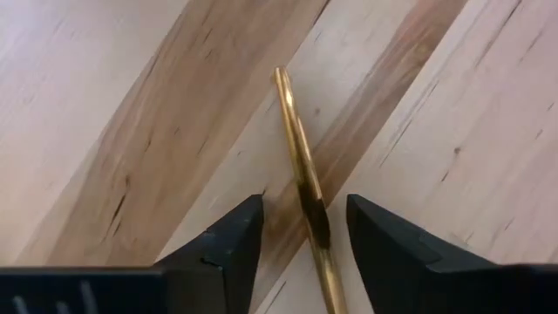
Distance and direction, both horizontal and vertical, from the gripper's aim to the thin golden-yellow utensil seen at 312,204? Use a full sentence.
Relative to where the gripper currently aims, the thin golden-yellow utensil seen at 312,204 lies 0.001 meters right and 0.006 meters up.
Can you tell how far the thin golden-yellow utensil seen at 312,204 is from the camera? Use a full sentence.
The image puts the thin golden-yellow utensil seen at 312,204 at a depth of 0.101 meters.
